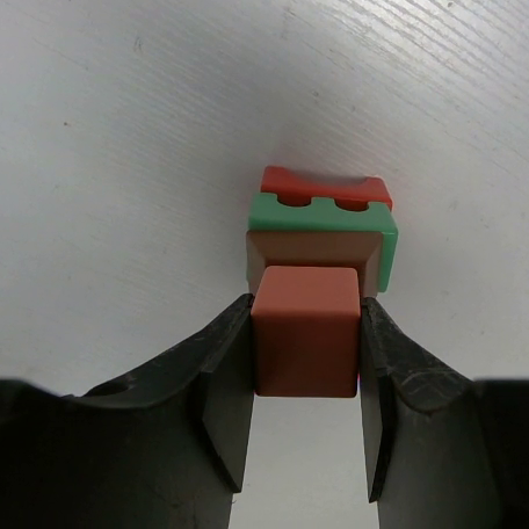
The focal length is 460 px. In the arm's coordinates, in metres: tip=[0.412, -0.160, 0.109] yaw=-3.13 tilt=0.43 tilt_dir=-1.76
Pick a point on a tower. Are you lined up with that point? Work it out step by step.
Tower: pixel (324, 220)
Going straight down, the gripper lands at: (309, 306)
Gap right in the picture ≈ 0.008 m
Gap up in the picture ≈ 0.015 m
Picture right, in the arm's axes = (cos(yaw), sin(yaw)) = (cos(-3.13), sin(-3.13)) = (-1.000, -0.012)
Picture up, in the arm's axes = (-sin(yaw), cos(yaw)) = (0.012, -1.000)
Move = gap right × picture right + gap up × picture up = 0.008 × (-1.000, -0.012) + 0.015 × (0.012, -1.000) = (-0.008, -0.015) m
New position = tip + move = (0.412, -0.160) + (-0.008, -0.015) = (0.404, -0.175) m
Length of the move = √((-0.008)² + (-0.015)²) = 0.017 m
Lined up (within 0.02 m)? 0.017 < 0.02, so yes
